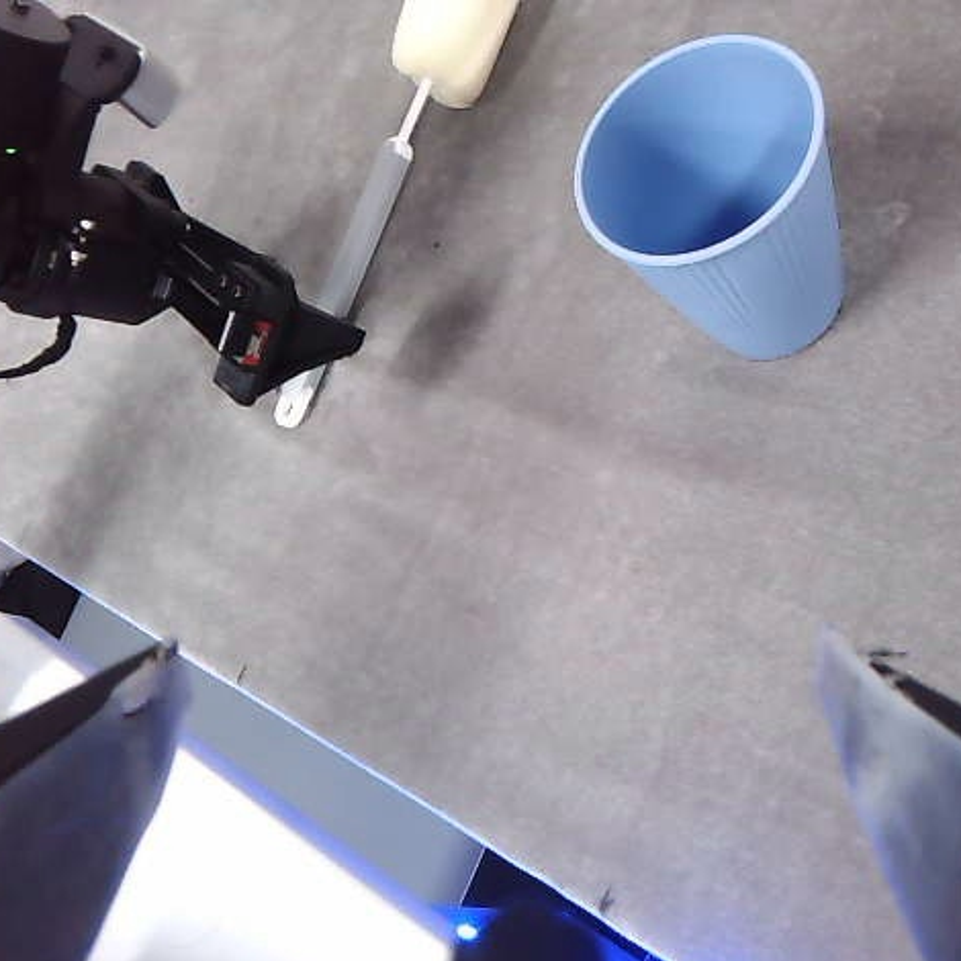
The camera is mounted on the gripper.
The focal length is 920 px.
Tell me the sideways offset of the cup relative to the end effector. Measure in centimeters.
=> Close to 7.6 cm right.
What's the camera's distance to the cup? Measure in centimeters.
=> The camera is 36.5 cm from the cup.
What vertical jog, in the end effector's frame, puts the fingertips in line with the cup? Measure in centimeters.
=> I'd say 5.4 cm up.
